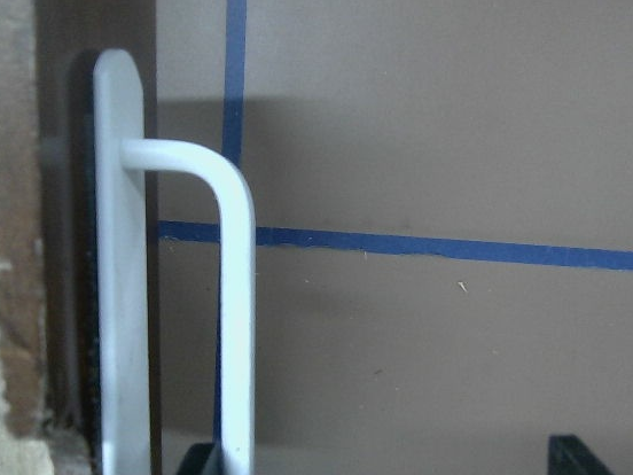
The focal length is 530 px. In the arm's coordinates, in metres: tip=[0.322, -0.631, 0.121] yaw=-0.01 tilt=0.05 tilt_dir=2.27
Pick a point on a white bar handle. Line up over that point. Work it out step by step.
White bar handle: at (125, 154)
Going straight down, the gripper lands at: (374, 354)
Error right in the picture ≈ -0.061 m
Error up in the picture ≈ 0.085 m
Picture right, in the arm's axes = (cos(yaw), sin(yaw)) = (cos(-0.01), sin(-0.01)) = (1.000, -0.010)
Picture up, in the arm's axes = (-sin(yaw), cos(yaw)) = (0.010, 1.000)
Move = error right * picture right + error up * picture up = -0.061 * (1.000, -0.010) + 0.085 * (0.010, 1.000) = (-0.060, 0.086) m
Goal = tip + move = (0.322, -0.631) + (-0.060, 0.086) = (0.262, -0.545) m
Distance to move = sqrt((-0.060)^2 + 0.086^2) = 0.105 m
Lined up before moving (within 0.02 m)? 0.105 >= 0.02, so no
